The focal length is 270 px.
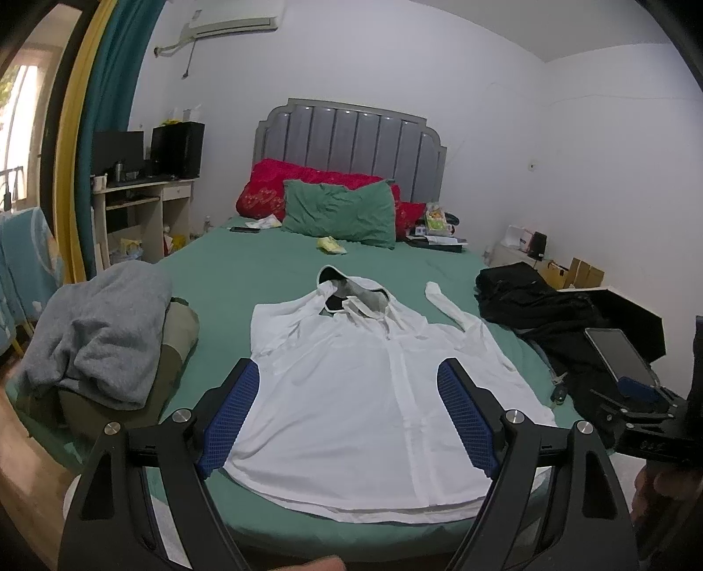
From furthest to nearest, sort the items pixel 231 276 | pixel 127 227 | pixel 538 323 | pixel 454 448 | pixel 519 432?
pixel 127 227 → pixel 231 276 → pixel 538 323 → pixel 454 448 → pixel 519 432

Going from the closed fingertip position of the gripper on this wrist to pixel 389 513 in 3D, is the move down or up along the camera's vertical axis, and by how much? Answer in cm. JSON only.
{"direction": "down", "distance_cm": 19.3}

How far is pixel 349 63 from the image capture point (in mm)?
1529

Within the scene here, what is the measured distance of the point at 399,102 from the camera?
1.682m

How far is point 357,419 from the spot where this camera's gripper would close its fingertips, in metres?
0.230

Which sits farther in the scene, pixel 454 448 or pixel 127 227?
pixel 127 227

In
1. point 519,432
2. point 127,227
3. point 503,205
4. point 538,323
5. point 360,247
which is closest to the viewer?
point 519,432

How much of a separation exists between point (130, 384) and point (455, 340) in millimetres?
578

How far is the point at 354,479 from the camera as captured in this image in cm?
23.1

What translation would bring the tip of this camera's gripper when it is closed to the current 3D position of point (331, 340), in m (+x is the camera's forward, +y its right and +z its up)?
(0.347, -0.028, -0.058)

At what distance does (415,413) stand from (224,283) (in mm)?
620

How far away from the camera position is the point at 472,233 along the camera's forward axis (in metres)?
2.162

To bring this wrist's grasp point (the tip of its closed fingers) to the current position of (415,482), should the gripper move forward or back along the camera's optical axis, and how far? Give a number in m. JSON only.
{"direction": "forward", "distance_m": 0.099}

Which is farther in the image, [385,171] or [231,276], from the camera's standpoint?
[385,171]

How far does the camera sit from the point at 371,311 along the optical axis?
0.602m

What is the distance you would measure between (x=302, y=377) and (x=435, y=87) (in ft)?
7.390

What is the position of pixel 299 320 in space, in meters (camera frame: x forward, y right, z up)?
(0.508, -0.090, -0.061)

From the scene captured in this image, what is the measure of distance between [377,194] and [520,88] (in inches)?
79.15

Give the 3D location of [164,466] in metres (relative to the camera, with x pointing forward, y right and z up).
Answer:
(0.048, -0.049, -0.048)

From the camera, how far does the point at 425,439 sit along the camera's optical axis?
284 mm

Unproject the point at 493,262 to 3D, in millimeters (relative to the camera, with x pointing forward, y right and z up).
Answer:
(2181, 1309, 230)

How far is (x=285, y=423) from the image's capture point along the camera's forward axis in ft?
0.944

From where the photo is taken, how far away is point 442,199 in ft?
6.653

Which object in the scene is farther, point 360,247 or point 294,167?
point 294,167

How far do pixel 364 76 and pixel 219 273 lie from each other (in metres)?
1.819

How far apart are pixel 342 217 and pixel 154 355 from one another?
1.166m

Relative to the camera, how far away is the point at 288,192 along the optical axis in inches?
57.85
